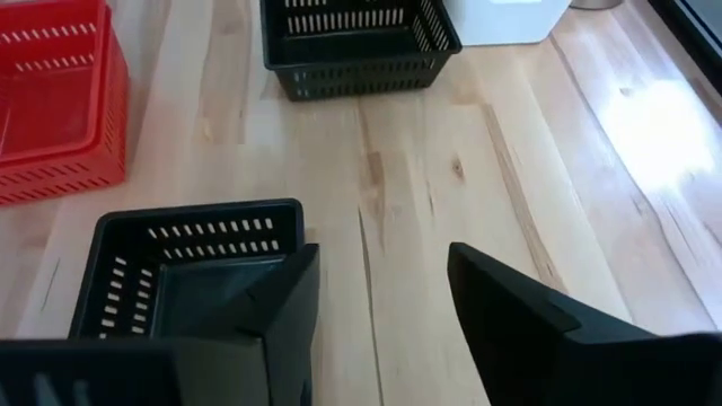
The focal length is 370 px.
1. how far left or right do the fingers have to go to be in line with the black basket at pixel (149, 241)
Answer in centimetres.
left: 13.2 cm
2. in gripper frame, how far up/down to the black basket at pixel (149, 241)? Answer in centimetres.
down: 4.1 cm
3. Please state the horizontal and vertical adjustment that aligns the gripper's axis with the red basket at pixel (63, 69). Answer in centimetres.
left: 26.2 cm, up: 5.2 cm
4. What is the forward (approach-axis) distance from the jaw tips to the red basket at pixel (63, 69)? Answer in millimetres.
236 mm
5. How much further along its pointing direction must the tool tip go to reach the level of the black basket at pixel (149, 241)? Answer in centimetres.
9.7 cm
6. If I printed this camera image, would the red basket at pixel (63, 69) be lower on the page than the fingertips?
no
